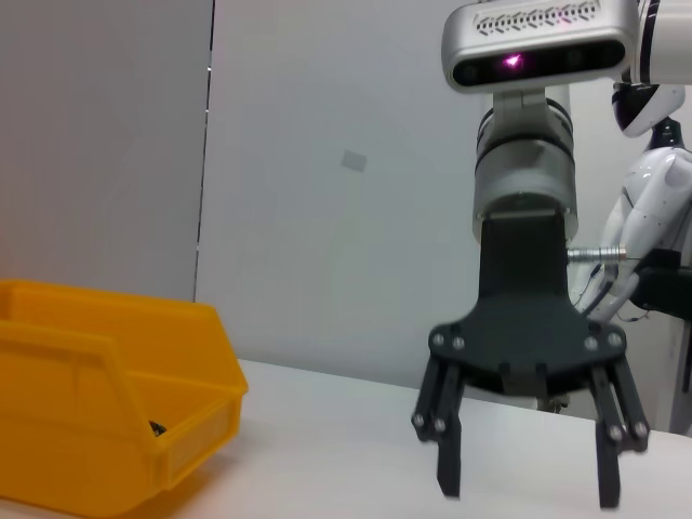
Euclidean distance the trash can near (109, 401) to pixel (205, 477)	5.1 in.
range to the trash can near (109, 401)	15.4 in.
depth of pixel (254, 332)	33.8 in.
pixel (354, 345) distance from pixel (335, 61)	13.8 in.
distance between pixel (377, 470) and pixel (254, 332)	14.4 in.
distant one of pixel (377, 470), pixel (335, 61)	Pixel (335, 61).
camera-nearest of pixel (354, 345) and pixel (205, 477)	Pixel (205, 477).
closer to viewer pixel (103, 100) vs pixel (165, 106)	Pixel (103, 100).
